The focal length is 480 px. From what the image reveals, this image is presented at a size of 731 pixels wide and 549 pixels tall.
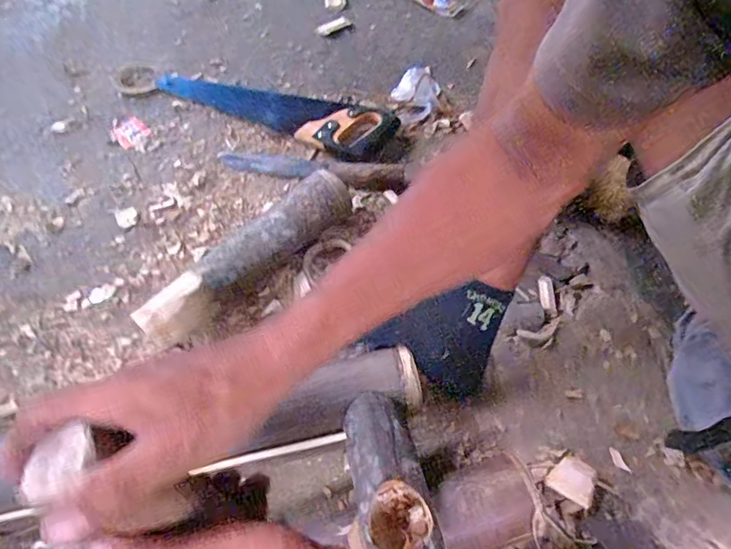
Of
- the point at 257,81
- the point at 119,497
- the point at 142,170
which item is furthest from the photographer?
the point at 257,81

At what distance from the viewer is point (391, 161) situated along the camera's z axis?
0.766 meters

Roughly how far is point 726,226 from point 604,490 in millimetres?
298

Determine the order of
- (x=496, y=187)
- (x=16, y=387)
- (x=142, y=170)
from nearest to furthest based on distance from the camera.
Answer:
(x=496, y=187), (x=16, y=387), (x=142, y=170)

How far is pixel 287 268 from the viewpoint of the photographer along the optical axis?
667 mm

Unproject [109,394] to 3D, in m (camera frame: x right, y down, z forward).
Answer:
(-0.135, 0.064, 0.255)

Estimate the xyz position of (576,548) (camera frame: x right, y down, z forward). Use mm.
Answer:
(212, 275, 484)

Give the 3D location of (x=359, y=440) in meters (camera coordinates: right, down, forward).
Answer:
(-0.006, 0.165, 0.479)

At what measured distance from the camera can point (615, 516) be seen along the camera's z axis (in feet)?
1.634

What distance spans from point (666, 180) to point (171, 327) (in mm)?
550

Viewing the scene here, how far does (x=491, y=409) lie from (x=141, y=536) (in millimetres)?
416

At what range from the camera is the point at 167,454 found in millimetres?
242

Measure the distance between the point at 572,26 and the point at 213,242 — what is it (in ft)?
1.860

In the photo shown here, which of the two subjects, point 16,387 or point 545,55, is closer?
point 545,55

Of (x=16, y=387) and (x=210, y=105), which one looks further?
(x=210, y=105)

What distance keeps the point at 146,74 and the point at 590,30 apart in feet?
2.927

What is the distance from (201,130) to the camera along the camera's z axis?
83.2 cm

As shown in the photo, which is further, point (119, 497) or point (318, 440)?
point (318, 440)

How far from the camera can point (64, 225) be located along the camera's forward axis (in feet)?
2.429

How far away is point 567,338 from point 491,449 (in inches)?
6.81

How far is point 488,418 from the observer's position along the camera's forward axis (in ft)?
1.842

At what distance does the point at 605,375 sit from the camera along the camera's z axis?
0.583 meters

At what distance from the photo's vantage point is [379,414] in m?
0.489
